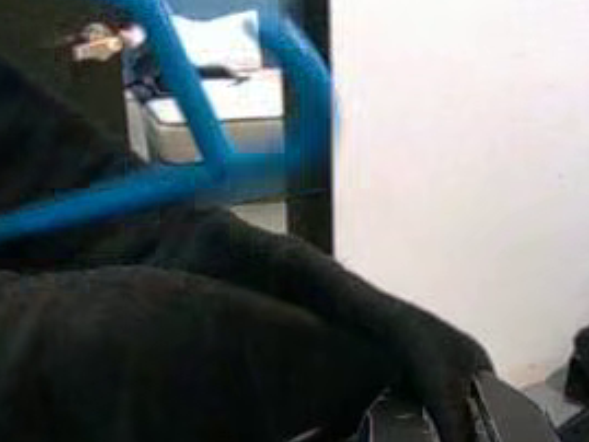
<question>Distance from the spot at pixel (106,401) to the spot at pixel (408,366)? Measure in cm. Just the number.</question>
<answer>3.7</answer>
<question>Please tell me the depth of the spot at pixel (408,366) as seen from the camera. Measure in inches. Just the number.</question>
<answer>3.8</answer>
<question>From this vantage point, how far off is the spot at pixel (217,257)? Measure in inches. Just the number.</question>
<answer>4.9</answer>
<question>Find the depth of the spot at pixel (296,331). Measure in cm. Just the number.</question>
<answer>10.9</answer>
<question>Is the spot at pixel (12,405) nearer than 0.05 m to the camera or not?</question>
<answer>no</answer>
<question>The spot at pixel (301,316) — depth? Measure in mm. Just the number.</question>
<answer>110</answer>
